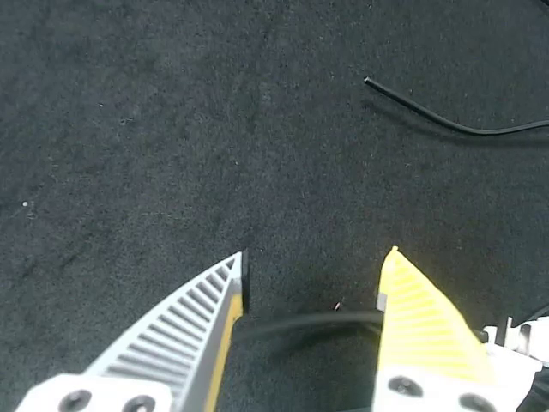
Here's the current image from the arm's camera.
The distance from the camera to the point at [261, 198] comes out to 20.3 centimeters.
From the camera's viewpoint, the farther of the point at [89, 179] and the point at [520, 184] is the point at [520, 184].
The Euclidean distance from the point at [89, 179] to the point at [70, 283] measures 5.1 centimeters.
In this image, the depth of the point at [110, 145] is roughly 20.2 centimeters.
In this image, the point at [304, 104] is behind the point at [71, 341] by roughly 5.0 centimeters.
In the real scene, the point at [71, 341] and the point at [110, 145] are separated by 9.5 centimeters, point to point.
